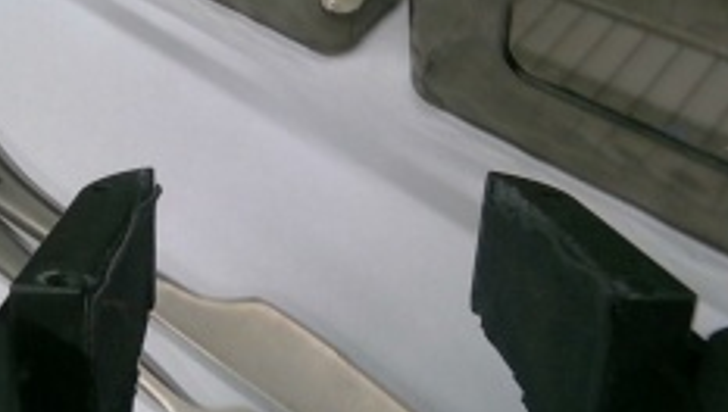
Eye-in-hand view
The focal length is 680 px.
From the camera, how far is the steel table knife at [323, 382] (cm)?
17 cm.
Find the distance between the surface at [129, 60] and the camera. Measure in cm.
24 cm.
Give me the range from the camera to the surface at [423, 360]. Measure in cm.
17 cm.
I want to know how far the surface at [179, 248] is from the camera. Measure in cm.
20 cm.
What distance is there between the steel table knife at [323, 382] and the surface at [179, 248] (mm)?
60 mm.
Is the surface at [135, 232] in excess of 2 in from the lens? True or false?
True.
